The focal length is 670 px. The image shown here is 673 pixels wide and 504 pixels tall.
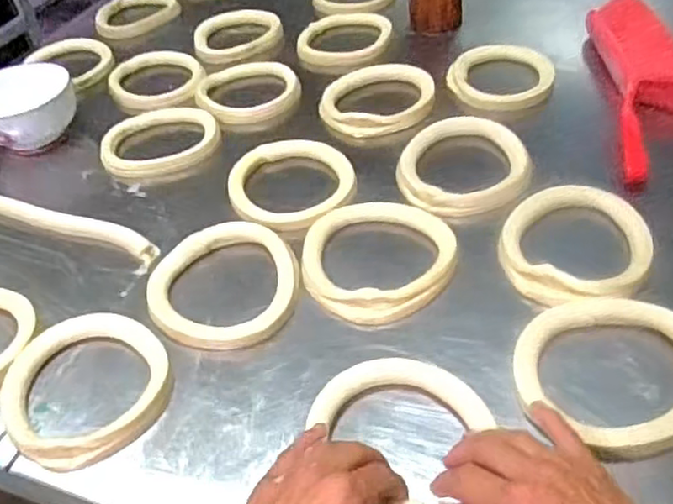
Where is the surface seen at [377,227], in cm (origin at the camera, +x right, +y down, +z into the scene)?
(4.2, -2.5, 67.9)

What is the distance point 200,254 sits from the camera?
0.695 meters

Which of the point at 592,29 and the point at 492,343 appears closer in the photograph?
the point at 492,343

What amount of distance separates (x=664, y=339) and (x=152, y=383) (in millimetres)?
429

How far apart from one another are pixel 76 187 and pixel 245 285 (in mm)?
288

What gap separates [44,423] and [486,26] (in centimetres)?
131.6

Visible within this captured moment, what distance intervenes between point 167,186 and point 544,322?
1.584 feet

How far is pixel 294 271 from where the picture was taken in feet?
2.150

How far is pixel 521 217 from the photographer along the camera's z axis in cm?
65.1

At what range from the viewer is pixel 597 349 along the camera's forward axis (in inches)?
21.77

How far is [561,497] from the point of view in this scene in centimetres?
37.3

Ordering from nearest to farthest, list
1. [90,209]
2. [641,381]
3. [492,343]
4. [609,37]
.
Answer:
[641,381]
[492,343]
[90,209]
[609,37]

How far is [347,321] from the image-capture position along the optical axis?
611 mm

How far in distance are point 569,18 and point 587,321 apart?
1062 millimetres

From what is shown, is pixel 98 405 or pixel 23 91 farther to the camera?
pixel 23 91

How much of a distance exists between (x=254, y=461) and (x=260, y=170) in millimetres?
383

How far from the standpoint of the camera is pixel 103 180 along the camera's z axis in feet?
2.737

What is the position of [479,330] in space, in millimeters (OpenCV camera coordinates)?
(129, 71, 598)

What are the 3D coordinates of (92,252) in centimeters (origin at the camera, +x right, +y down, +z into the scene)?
(-26.0, 0.0, 72.0)

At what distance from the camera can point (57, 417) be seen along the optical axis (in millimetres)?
564

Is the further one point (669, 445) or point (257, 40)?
point (257, 40)

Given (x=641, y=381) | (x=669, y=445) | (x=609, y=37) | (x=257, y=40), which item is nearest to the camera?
(x=669, y=445)

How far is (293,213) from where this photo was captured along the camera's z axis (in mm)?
740
